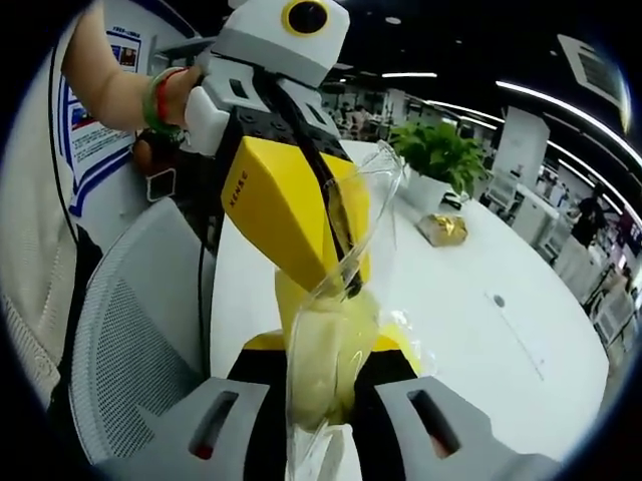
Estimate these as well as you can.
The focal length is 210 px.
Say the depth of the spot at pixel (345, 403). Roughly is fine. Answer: 0.06m
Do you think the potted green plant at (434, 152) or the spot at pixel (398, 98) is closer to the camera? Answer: the potted green plant at (434, 152)
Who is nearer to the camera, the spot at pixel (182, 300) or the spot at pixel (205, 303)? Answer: the spot at pixel (182, 300)
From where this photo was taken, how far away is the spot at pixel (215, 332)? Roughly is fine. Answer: 0.27m
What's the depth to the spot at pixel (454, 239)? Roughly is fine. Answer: 0.52m
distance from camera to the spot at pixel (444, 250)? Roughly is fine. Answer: 0.52m
